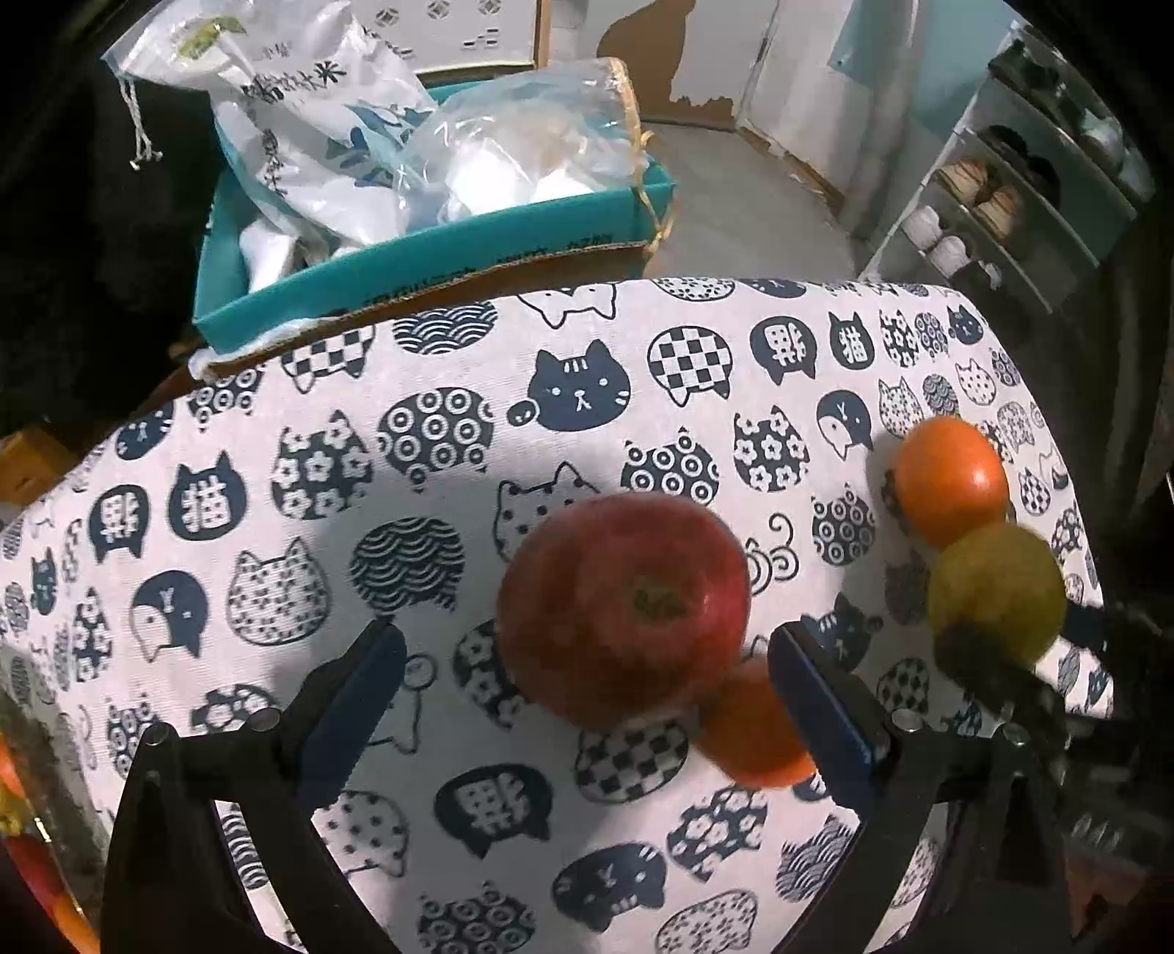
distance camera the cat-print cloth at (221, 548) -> Close to 12.5 centimetres.
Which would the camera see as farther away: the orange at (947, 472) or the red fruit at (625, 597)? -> The orange lies farther out.
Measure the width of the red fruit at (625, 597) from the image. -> Best guess: 6.5 centimetres.
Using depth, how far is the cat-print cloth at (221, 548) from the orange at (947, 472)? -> Estimated: 28.4 centimetres.
